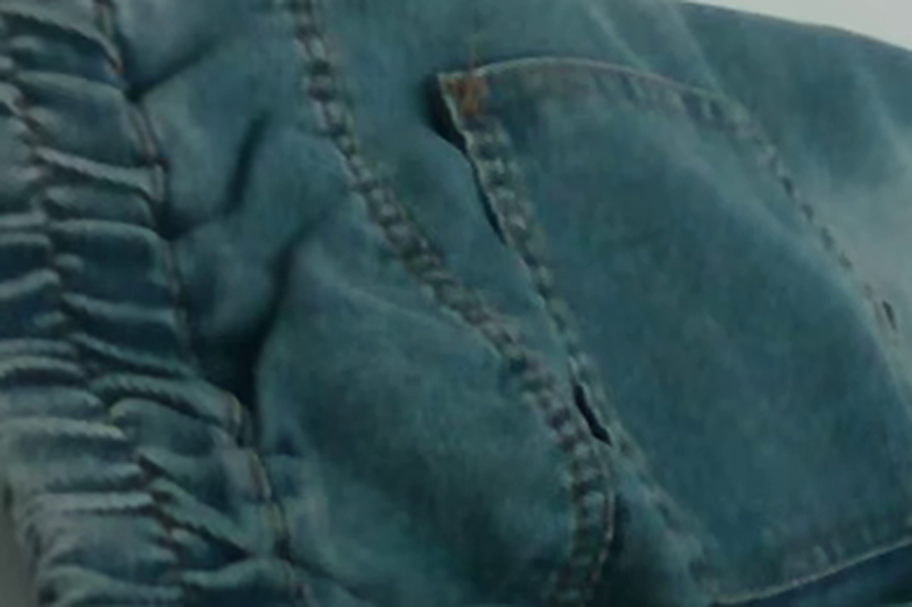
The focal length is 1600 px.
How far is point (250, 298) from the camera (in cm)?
25.7
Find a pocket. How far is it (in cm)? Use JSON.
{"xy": [713, 308], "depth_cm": 34.4}
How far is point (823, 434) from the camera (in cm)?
35.3
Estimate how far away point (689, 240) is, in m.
0.346
